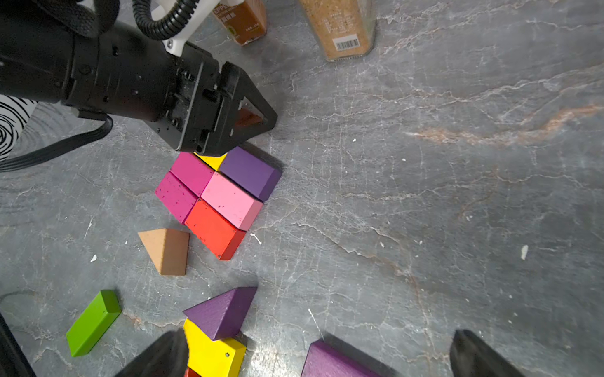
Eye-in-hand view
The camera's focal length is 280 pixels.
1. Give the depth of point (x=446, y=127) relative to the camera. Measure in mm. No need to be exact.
211
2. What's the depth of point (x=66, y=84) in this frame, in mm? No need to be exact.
160
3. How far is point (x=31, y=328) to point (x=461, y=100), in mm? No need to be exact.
541
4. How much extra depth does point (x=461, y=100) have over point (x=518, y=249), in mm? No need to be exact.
40
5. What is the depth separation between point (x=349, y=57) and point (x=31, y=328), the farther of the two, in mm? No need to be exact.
105
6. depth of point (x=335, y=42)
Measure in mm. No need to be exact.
248
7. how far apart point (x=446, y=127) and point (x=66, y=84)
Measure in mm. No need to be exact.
249
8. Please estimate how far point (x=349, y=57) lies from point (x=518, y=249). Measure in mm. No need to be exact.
204
